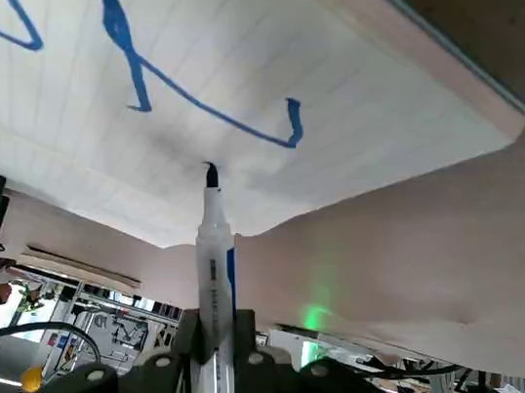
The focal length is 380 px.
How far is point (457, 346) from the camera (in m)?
0.434
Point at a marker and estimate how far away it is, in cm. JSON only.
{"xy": [216, 240], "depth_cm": 13.2}
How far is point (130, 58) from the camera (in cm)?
9.6
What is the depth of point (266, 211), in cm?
16.6
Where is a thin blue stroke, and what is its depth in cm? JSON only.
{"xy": [114, 18], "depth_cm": 8.4}
